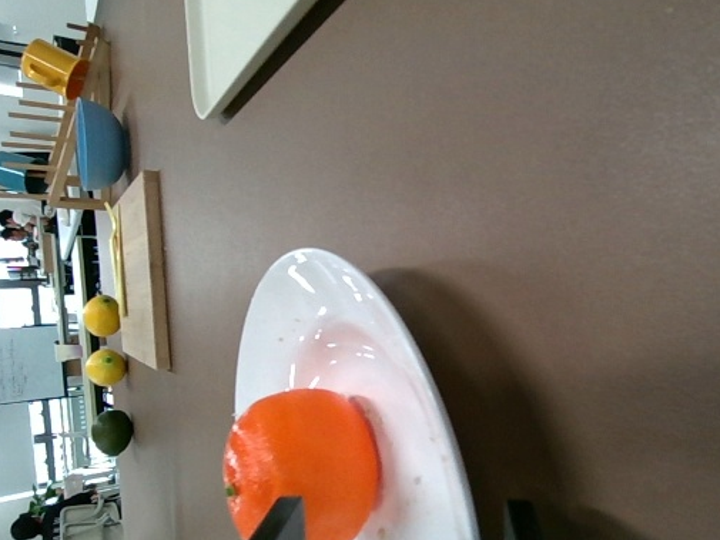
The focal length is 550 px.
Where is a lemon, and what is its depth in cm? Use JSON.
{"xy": [104, 366], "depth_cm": 100.7}
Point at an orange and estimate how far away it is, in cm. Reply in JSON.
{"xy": [301, 443], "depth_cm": 22.1}
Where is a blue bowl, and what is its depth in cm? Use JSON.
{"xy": [101, 134], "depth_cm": 79.0}
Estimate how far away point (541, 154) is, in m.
0.168
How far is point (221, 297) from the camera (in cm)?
46.1
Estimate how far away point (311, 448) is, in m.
0.222
